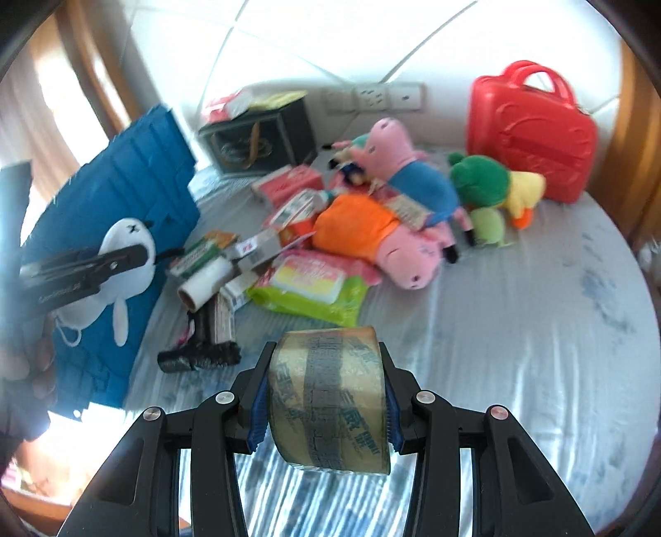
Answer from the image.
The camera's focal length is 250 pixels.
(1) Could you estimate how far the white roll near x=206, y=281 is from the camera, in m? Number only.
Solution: 0.353
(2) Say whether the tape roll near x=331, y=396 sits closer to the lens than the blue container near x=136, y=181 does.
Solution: Yes
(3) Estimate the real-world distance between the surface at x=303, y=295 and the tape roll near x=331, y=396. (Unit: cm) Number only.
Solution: 23.3
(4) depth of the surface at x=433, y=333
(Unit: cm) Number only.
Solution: 29.5
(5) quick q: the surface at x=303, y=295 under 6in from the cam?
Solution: No
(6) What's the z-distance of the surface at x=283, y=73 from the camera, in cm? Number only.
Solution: 47.2
